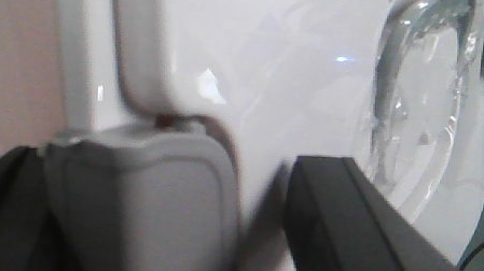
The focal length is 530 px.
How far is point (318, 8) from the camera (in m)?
0.126
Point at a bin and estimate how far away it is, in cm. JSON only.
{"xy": [275, 1], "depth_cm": 11.0}
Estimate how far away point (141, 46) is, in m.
0.087
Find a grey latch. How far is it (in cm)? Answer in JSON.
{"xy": [140, 238], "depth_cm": 8.3}
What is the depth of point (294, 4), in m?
0.115
